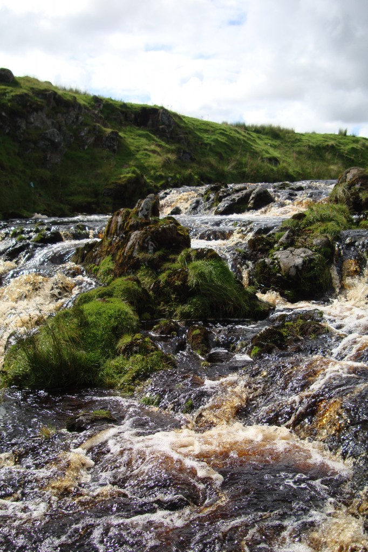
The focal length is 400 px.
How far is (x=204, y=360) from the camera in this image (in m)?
8.27

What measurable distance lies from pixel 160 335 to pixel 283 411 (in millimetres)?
3709

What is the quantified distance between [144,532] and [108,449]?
1.53 m

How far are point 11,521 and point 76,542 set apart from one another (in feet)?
2.57

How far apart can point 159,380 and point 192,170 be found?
36.5 meters

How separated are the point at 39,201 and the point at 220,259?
22255mm

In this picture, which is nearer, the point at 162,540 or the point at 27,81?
the point at 162,540

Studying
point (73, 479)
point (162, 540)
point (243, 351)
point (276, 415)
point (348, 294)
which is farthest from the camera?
point (348, 294)

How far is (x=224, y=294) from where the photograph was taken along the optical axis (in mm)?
10656

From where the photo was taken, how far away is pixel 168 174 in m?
38.2

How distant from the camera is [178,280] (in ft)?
36.0

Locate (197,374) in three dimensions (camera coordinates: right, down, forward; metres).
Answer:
(0.26, 1.86, 7.55)

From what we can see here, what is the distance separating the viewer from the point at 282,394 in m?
6.55

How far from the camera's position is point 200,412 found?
6.34 m

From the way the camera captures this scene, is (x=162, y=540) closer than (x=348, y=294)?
Yes

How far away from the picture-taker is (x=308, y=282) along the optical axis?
456 inches

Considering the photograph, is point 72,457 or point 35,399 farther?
point 35,399

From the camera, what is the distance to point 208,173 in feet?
138

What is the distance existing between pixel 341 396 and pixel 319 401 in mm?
327

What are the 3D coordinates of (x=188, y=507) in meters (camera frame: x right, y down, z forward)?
(0.04, 2.46, 4.28)

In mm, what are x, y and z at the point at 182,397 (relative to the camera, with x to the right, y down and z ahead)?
(-32, 2055, 6793)

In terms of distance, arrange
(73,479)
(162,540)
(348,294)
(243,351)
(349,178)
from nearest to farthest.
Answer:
1. (162,540)
2. (73,479)
3. (243,351)
4. (348,294)
5. (349,178)

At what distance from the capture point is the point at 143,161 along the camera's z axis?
39688 mm
